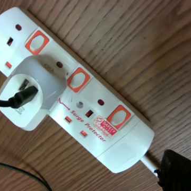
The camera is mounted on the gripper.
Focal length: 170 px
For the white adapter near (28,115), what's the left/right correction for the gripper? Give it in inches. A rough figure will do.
That's 2 inches to the left.
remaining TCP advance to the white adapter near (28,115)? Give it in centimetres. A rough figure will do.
Close to 6 centimetres.
